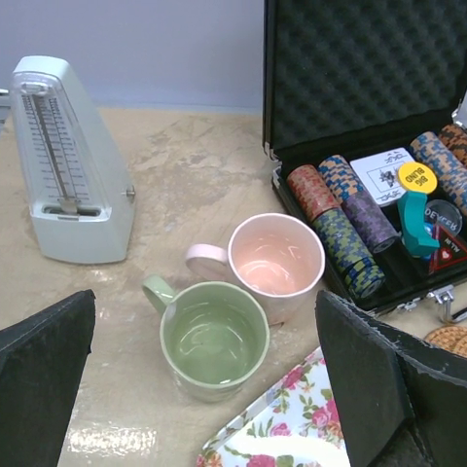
- Would moving the white metronome a bit to the right, as the camera sees it, bring it sideways closer to the pink cup?
- Yes.
- Which thirds line would the white metronome have to cross the centre of the frame to reach: left or right?
- Right.
- Moving the wicker coaster at (x=447, y=336) the greatest distance sideways to touch a side border, which border, left or right, would it touch?
- Left.
- To bring the pink cup and the gripper together by moving only the pink cup, which way should it go in the camera view: left or right?
- Left.
